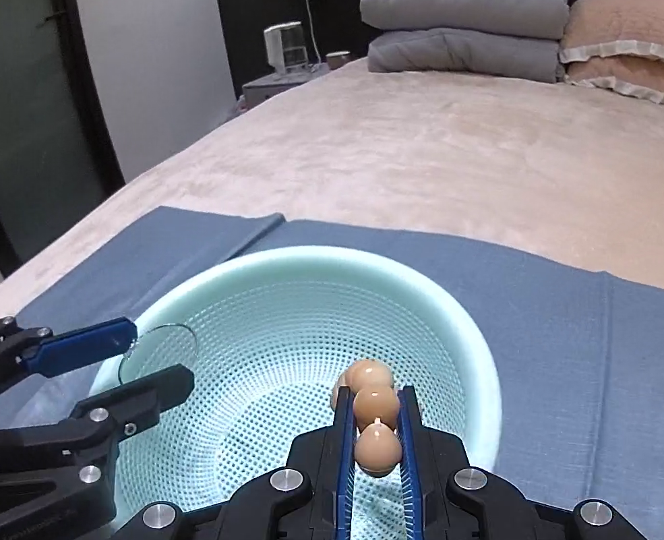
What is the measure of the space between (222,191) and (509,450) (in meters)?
0.500

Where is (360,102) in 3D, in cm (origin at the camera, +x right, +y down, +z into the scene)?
(5.8, -37.6, 87.8)

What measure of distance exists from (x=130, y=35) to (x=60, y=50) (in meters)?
0.348

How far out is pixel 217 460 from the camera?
231 mm

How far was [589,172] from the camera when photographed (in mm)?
477

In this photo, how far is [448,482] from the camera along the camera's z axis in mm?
71

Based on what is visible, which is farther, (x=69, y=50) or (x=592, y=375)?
(x=69, y=50)

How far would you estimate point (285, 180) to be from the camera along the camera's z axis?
567 millimetres

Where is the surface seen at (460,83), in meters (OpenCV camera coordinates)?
(0.320, -0.486, 0.954)

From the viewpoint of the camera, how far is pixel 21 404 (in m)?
0.291

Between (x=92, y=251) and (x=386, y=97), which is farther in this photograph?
(x=386, y=97)

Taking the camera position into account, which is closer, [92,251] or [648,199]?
[648,199]

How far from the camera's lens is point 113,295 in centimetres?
40.6

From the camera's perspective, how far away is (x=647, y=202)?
0.400 metres

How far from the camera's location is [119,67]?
57.36 inches

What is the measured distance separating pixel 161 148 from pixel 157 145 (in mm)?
29

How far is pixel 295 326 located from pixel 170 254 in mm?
251
